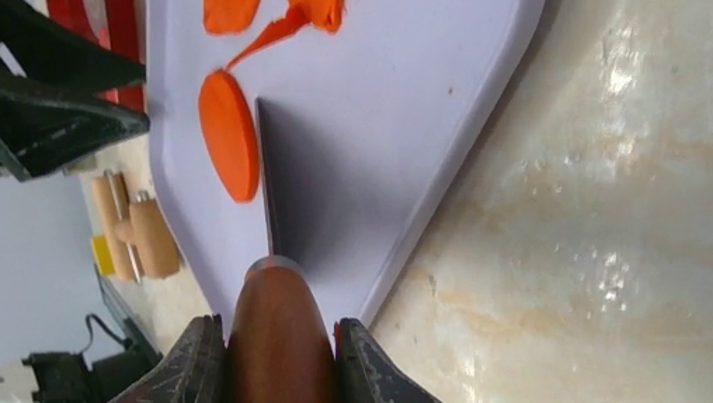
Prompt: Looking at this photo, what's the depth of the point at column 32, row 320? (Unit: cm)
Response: 91.3 cm.

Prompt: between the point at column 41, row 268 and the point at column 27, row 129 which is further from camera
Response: The point at column 41, row 268.

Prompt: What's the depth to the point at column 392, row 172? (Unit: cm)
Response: 19.8 cm.

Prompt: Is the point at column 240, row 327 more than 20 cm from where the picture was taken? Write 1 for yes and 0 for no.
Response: 0

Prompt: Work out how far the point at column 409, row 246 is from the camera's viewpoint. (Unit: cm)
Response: 18.9 cm.

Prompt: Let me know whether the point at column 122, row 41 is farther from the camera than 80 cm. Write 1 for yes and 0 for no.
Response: 0

